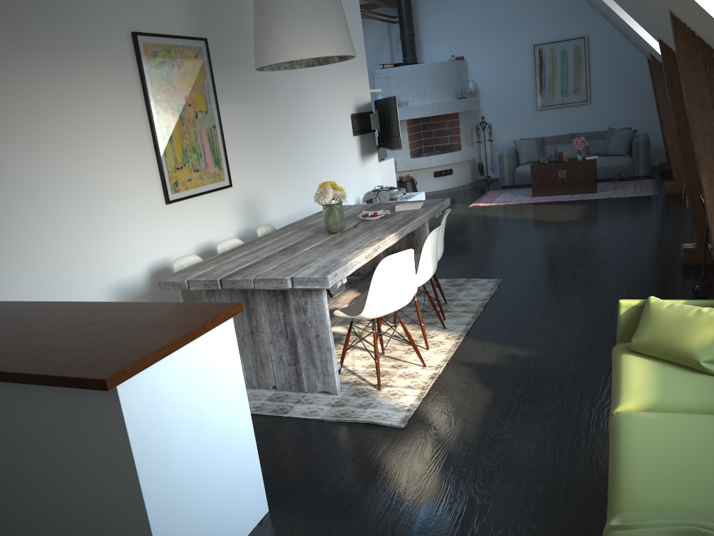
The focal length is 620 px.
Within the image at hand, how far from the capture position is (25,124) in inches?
136

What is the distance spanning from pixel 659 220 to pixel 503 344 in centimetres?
389

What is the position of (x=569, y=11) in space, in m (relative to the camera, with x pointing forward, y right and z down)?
(10.99, 3.77, -4.56)

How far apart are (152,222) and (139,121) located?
27.3 inches

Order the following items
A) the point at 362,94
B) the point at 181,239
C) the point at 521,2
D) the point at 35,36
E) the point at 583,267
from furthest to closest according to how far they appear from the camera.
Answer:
the point at 521,2, the point at 362,94, the point at 583,267, the point at 181,239, the point at 35,36

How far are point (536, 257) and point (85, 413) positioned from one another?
489cm

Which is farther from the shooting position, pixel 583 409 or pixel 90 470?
pixel 583 409

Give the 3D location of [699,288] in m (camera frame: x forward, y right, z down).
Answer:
(4.42, 2.45, 0.15)

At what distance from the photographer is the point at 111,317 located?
249 centimetres

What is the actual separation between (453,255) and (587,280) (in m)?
1.71

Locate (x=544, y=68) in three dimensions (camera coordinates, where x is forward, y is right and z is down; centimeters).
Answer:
(1138, 345, -366)

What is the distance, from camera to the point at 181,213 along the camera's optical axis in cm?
463

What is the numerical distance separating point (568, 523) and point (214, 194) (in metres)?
3.65

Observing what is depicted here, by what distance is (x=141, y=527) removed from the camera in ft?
6.63

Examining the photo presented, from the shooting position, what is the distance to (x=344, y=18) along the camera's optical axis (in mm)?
4061

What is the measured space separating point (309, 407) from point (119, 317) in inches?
54.5

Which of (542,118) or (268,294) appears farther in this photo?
(542,118)

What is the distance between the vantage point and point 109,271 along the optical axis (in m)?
3.99

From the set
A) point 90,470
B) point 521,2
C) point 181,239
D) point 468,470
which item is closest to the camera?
point 90,470

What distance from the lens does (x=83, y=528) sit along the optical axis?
2150mm

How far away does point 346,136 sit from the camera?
23.8ft

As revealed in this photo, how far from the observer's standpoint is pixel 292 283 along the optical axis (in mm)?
3336
